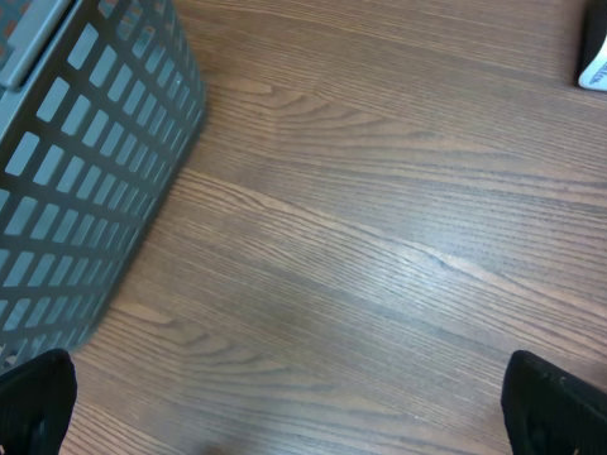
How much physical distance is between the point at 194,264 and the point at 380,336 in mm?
211

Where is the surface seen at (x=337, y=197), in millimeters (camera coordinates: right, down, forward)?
(35, -32, 444)

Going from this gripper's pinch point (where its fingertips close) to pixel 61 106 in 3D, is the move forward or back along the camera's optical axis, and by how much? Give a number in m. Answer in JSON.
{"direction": "forward", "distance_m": 0.146}

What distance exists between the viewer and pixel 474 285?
416mm

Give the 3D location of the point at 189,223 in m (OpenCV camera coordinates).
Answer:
(-0.129, -0.005, 0.456)

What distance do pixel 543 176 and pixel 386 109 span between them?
173 mm

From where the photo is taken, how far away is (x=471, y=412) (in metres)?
0.398

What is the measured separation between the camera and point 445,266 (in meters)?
0.422

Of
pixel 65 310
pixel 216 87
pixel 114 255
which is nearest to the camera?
pixel 65 310

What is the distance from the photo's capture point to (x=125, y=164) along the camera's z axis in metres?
0.332

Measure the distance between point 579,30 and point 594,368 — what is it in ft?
1.132

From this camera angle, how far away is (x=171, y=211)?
46.0 cm

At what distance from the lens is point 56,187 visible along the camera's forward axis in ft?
0.872

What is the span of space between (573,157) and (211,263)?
15.35 inches

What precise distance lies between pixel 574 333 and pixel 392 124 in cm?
27.1

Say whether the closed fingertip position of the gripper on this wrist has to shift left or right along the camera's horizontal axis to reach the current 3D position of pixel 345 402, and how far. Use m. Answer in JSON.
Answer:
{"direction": "right", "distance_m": 0.048}

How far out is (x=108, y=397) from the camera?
435mm

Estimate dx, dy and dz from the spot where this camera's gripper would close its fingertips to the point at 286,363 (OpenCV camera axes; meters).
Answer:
(-0.012, 0.106, 0.327)

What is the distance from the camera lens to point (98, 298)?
0.402 metres

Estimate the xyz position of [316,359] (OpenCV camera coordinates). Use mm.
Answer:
(13, 135, 419)

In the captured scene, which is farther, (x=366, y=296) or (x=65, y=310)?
(x=366, y=296)

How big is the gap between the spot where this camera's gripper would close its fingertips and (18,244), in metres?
0.242

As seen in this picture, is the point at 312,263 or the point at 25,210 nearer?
the point at 25,210

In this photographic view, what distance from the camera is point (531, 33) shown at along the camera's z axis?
45.2 cm

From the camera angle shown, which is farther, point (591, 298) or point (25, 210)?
point (591, 298)

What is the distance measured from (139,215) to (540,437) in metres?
0.385

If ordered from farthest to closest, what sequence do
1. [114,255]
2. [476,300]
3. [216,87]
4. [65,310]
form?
[216,87], [476,300], [114,255], [65,310]
